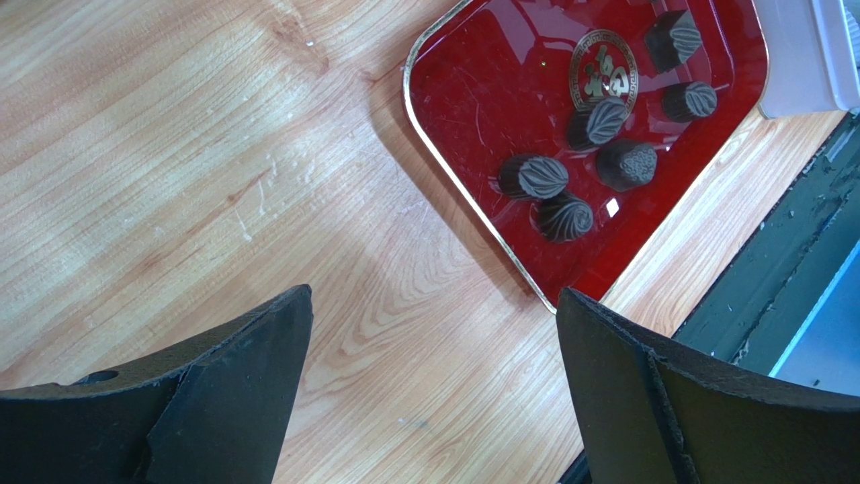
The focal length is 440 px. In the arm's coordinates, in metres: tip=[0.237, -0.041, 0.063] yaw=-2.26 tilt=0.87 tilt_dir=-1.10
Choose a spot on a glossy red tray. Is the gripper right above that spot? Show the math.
Glossy red tray: at (488, 91)
Spot straight below the gripper: (378, 275)
Offset right in the image ≈ 0.055 m
Offset up in the image ≈ 0.089 m
Image right, in the arm's axes = (cos(yaw), sin(yaw)) = (cos(-2.26), sin(-2.26)) = (-0.636, -0.772)
Image up, in the arm's axes = (-sin(yaw), cos(yaw)) = (0.772, -0.636)
Move = offset right × image right + offset up × image up = 0.055 × (-0.636, -0.772) + 0.089 × (0.772, -0.636) = (0.034, -0.099) m
Target = tip + move = (0.237, -0.041) + (0.034, -0.099) = (0.271, -0.140) m
Distance to move = √(0.034² + (-0.099)²) = 0.105 m
Lined up (within 0.02 m)? 0.105 ≥ 0.02, so no
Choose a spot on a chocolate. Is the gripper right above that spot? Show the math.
Chocolate: at (533, 173)
Spot straight below the gripper: (378, 275)
Offset right in the image ≈ 0.073 m
Offset up in the image ≈ 0.048 m
Image right, in the arm's axes = (cos(yaw), sin(yaw)) = (cos(-2.26), sin(-2.26)) = (-0.636, -0.772)
Image up, in the arm's axes = (-sin(yaw), cos(yaw)) = (0.772, -0.636)
Move = offset right × image right + offset up × image up = 0.073 × (-0.636, -0.772) + 0.048 × (0.772, -0.636) = (-0.009, -0.087) m
Target = tip + move = (0.237, -0.041) + (-0.009, -0.087) = (0.228, -0.128) m
Distance to move = √((-0.009)² + (-0.087)²) = 0.087 m
Lined up (within 0.02 m)? 0.087 ≥ 0.02, so no
